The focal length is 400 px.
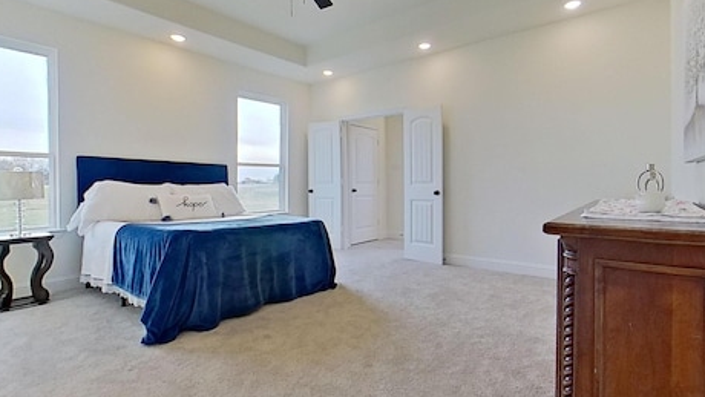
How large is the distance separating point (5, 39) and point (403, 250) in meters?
4.79

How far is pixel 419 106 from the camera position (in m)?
5.21

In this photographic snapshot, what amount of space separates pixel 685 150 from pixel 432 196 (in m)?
3.10

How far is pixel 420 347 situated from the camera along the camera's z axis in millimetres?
2498

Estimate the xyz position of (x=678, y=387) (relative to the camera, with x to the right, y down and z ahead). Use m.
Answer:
(0.85, 0.49, 0.96)

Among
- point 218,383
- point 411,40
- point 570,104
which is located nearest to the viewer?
point 218,383

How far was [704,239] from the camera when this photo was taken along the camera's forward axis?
0.89 meters

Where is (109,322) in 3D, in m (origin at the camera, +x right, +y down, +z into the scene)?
(-1.79, 0.92, 3.23)

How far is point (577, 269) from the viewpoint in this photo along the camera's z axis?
1110mm

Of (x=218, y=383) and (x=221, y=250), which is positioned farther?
(x=221, y=250)

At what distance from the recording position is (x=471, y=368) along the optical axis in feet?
7.21

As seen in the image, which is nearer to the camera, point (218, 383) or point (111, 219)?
point (218, 383)

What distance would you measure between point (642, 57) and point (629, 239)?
3.41 meters

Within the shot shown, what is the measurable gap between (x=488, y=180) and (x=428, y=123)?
107cm

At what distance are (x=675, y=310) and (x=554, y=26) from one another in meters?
3.90

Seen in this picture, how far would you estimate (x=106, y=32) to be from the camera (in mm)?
4511

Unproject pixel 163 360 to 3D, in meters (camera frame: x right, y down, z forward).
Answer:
(-1.08, 0.94, 2.50)

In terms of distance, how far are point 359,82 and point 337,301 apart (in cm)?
357

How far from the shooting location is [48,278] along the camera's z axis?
423cm

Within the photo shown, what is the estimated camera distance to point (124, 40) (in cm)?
465

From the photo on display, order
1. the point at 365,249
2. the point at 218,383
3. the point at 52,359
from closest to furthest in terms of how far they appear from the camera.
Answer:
the point at 218,383
the point at 52,359
the point at 365,249

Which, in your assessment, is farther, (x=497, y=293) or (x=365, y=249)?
(x=365, y=249)

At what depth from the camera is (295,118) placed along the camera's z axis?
651 centimetres
